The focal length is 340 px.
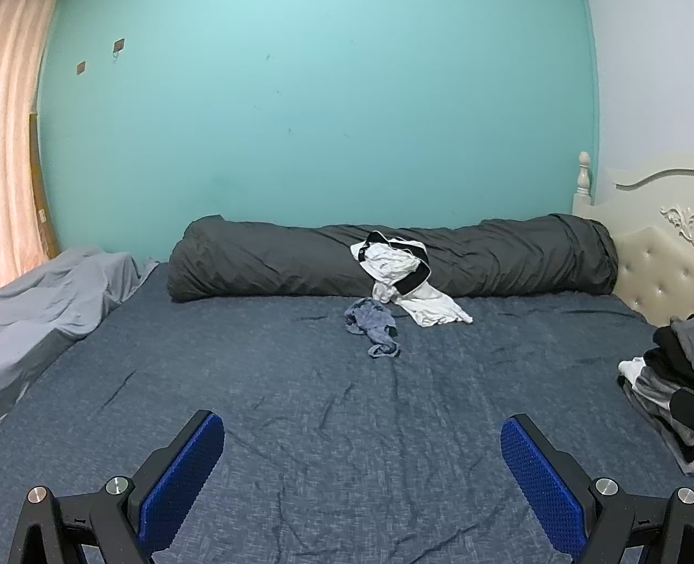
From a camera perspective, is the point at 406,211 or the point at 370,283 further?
the point at 406,211

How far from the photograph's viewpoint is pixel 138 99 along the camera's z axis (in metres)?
1.150

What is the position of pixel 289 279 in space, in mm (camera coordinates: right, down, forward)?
(-187, -9, 1093)

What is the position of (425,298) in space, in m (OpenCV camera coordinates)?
(0.252, 0.052, 1.066)

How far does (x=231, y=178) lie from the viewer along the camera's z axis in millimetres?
1299

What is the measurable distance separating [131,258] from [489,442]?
4.724 feet

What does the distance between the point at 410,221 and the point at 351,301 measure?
47.7 centimetres

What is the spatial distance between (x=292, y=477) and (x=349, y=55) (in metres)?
1.381

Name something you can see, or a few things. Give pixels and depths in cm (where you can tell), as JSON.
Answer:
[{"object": "light grey blanket", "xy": [33, 323]}, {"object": "dark blue bed sheet", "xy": [306, 459], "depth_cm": 52.2}, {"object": "rolled dark grey duvet", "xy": [297, 262], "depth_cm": 110.7}, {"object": "crumpled blue-grey garment", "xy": [373, 329], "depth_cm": 89.9}]

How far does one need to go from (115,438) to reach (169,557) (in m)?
0.303

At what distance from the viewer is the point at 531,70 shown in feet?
3.545

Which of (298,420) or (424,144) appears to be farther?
(424,144)

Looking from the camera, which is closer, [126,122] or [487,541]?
[487,541]

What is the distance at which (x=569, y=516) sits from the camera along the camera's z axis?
2.10 inches

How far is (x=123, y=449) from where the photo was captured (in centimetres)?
49.2

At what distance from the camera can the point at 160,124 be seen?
120.4 cm

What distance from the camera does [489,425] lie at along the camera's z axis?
1.894ft

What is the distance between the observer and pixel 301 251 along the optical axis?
113.0 centimetres
